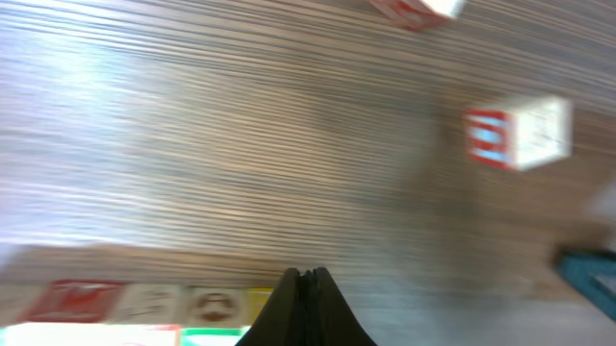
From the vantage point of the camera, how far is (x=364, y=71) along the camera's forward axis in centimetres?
15.4

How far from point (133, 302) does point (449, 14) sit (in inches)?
7.35

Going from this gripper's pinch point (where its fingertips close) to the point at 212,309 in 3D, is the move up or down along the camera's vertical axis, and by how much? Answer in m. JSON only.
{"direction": "down", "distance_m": 0.032}

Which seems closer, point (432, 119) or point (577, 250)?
point (432, 119)

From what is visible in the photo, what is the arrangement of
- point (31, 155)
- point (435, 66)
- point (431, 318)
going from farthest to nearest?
point (431, 318) → point (435, 66) → point (31, 155)

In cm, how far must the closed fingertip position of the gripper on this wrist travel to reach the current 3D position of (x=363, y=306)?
11.5

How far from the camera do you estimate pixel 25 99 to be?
128mm

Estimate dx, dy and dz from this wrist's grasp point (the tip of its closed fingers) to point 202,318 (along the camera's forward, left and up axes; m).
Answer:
(0.048, 0.048, -0.033)

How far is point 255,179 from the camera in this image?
157 mm

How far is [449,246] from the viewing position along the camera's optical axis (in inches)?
7.66

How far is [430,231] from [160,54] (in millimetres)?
171

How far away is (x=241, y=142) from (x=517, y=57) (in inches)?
6.12

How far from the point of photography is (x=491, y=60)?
0.166 metres

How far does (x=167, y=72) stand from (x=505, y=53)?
17.2 centimetres

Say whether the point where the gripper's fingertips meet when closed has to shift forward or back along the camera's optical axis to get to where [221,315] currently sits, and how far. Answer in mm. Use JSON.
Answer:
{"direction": "forward", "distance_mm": 52}

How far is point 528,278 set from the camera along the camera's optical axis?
0.217 m

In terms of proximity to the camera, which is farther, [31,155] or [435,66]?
[435,66]

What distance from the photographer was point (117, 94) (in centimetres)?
13.4

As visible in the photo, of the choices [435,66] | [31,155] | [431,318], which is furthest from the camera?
[431,318]

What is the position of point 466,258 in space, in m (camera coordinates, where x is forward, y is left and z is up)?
(0.200, -0.101, -0.054)

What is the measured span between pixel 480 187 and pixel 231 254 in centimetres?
15.0

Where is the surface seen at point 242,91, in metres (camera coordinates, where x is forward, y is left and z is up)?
(0.145, 0.031, 0.038)

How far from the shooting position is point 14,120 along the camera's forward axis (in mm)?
129

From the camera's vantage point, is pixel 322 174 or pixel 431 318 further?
pixel 431 318

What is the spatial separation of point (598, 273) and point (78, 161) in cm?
29.3

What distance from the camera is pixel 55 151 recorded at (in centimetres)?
13.5

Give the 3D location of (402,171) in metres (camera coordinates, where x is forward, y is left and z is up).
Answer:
(0.173, -0.052, 0.001)
